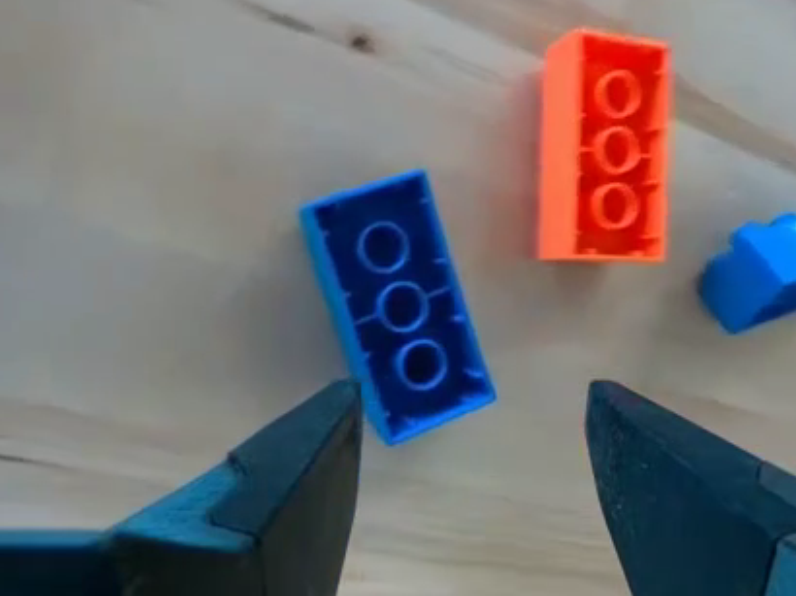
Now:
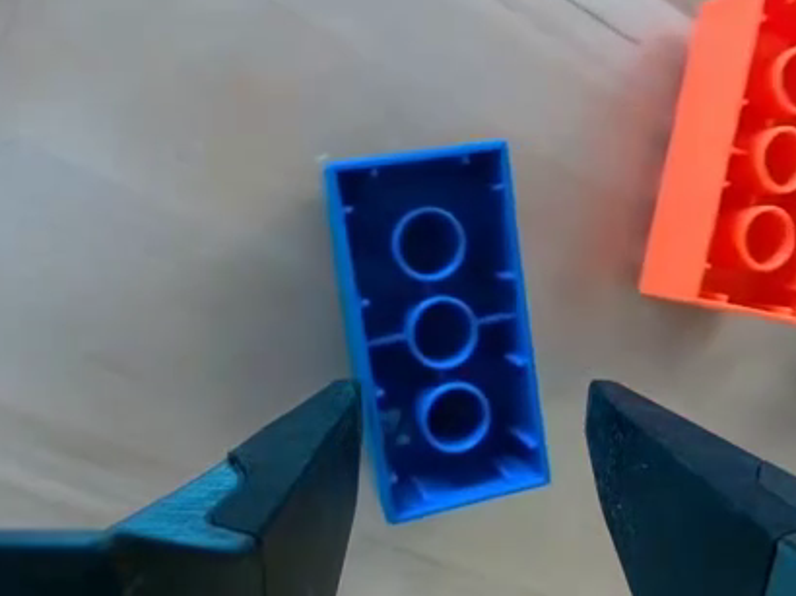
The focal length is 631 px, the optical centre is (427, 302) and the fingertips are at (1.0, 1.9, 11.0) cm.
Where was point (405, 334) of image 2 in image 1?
[378, 312]
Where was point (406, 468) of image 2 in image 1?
[394, 407]
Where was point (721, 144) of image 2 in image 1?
[572, 147]
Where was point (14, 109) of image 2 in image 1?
[71, 199]
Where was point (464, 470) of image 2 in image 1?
[435, 402]
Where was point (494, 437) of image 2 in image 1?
[452, 375]
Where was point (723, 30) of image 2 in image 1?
[560, 68]
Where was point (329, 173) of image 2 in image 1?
[306, 211]
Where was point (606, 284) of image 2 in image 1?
[512, 256]
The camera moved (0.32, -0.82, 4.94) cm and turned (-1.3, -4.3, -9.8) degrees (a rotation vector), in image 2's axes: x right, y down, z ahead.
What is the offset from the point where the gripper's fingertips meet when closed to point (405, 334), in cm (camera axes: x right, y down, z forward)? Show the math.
Match in image 1: (378, 312)
Lens distortion: small
Without the rotation = (378, 312) rotated by (1.3, 4.3, 9.8) degrees = (425, 293)
Disparity in y = 293 − 334 = -41 px
Pixels from centre = 293 − 302 = -9 px
Depth = (focal length × move down − pixels from centre × move ahead) ÷ disparity = (631 × (-0.82) − (-9) × 4.94) ÷ (-41) = (-517.42 − (-44.46)) ÷ (-41) = -472.96 ÷ (-41) = 11.5 cm
Right of the camera = (x − centre x) × depth ÷ focal length = (405 − 427) × 11.5 ÷ 631 = -0.4 cm
Down from the camera = (y − centre y) × depth ÷ focal length = (334 − 302) × 11.5 ÷ 631 = 0.6 cm
Offset = (right, down, depth) − fingertips = (-0.4, 0.6, 11.5) − (1.0, 1.9, 11.0) = (-1.4, -1.3, 0.5) cm
Between the fingers? maybe
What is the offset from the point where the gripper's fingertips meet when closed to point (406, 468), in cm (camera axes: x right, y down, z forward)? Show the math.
Match in image 1: (394, 407)
Lens distortion: small
Without the rotation = (394, 407) rotated by (1.3, 4.3, 9.8) degrees = (425, 389)
Disparity in y = 389 − 468 = -79 px
Pixels from centre = 389 − 302 = 87 px
Depth = (focal length × move down − pixels from centre × move ahead) ÷ disparity = (631 × (-0.82) − 87 × 4.94) ÷ (-79) = (-517.42 − 429.78) ÷ (-79) = -947.2 ÷ (-79) = 12.0 cm
Right of the camera = (x − centre x) × depth ÷ focal length = (406 − 427) × 12.0 ÷ 631 = -0.4 cm
Down from the camera = (y − centre y) × depth ÷ focal length = (468 − 302) × 12.0 ÷ 631 = 3.2 cm
Offset = (right, down, depth) − fingertips = (-0.4, 3.2, 12.0) − (1.0, 1.9, 11.0) = (-1.4, 1.3, 1.0) cm
Between the fingers? maybe
